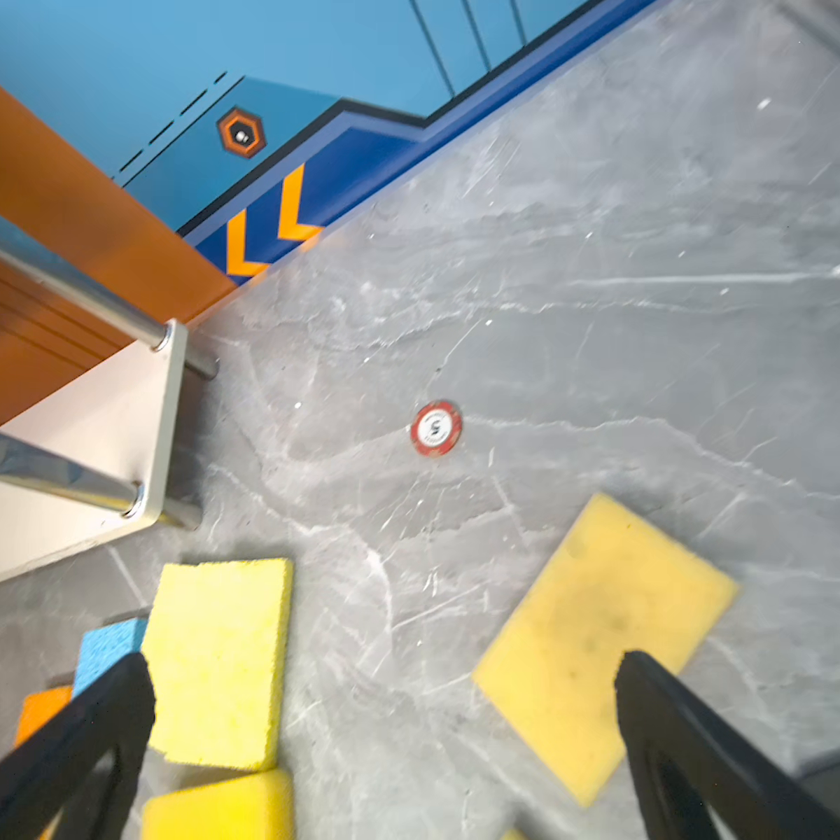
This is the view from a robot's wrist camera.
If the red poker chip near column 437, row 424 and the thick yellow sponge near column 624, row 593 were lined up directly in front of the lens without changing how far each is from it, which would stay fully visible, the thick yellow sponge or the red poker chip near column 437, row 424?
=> the thick yellow sponge
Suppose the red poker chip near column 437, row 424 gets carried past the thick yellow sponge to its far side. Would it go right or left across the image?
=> right
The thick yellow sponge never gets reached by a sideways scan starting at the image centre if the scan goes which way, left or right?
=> left
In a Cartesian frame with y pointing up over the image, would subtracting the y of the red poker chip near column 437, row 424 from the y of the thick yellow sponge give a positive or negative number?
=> negative
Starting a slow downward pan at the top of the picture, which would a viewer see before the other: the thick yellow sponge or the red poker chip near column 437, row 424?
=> the red poker chip
